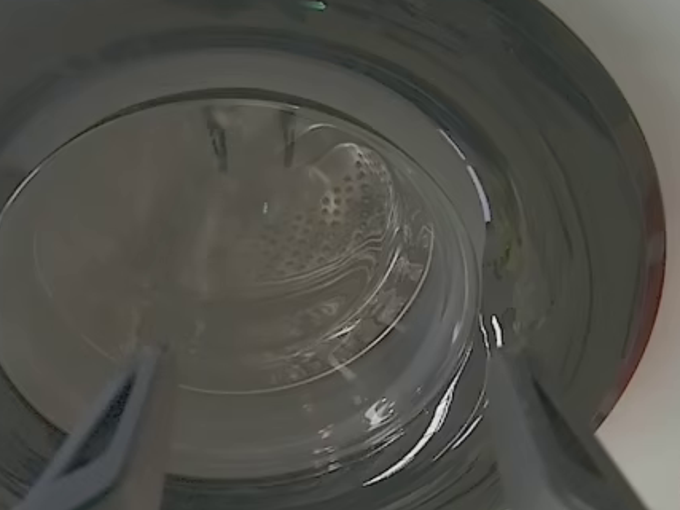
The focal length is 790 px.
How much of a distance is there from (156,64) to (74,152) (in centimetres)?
9.7

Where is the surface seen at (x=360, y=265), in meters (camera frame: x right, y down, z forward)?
(0.012, 0.006, 0.495)

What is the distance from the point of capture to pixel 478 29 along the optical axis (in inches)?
12.74

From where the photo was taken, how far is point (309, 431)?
21.01 inches

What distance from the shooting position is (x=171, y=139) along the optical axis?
1.407 feet

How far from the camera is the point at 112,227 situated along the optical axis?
449 millimetres

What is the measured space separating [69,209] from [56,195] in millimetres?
14

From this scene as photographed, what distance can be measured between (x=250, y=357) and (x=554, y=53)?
0.935 ft

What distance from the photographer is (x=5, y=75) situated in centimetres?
32.4

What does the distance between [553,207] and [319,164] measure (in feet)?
0.445

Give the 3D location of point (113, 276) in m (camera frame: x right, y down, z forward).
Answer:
(-0.138, 0.013, 0.467)

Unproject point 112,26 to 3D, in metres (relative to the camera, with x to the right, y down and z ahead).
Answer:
(-0.094, -0.094, 0.314)

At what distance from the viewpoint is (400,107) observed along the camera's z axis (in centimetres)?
36.2

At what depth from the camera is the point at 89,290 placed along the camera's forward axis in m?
0.466

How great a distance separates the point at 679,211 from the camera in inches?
18.36

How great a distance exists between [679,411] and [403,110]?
32.4 cm

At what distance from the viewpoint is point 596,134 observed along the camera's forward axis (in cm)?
36.3

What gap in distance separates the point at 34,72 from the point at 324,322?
25.4cm
